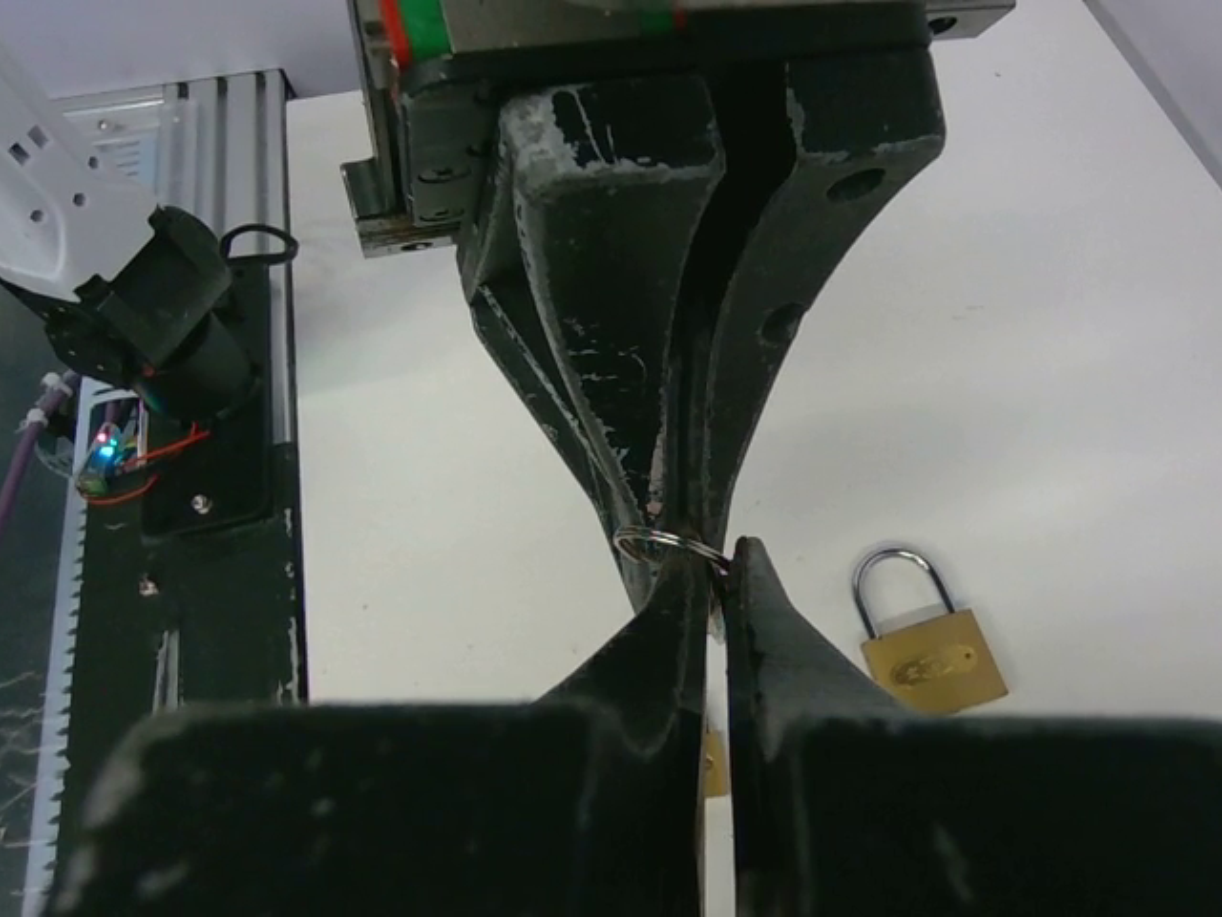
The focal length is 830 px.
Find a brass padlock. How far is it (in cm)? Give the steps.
Location: (932, 663)
Opposite edges: (866, 656), (969, 610)
Span in the image = sqrt((969 - 866)^2 + (656 - 610)^2) = 113 px
True span: about 6.4 cm
Depth = focal length * true span / span in the image = 830 * 6.4 / 113 = 47.0 cm
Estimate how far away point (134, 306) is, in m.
0.406
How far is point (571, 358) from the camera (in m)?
0.118
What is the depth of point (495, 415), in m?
0.528
